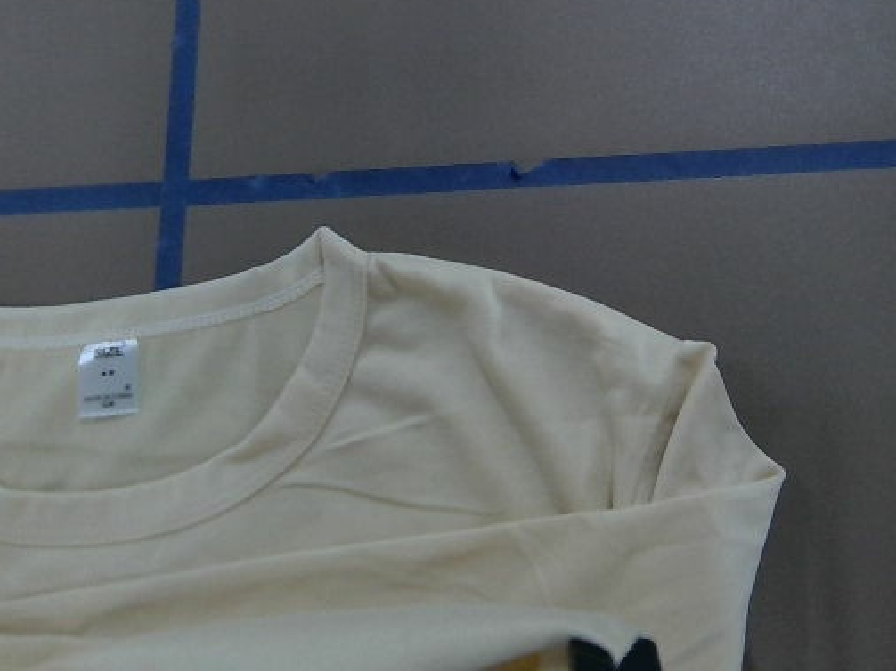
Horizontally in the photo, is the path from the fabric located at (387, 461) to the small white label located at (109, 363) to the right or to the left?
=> left
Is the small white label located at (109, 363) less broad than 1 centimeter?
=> no
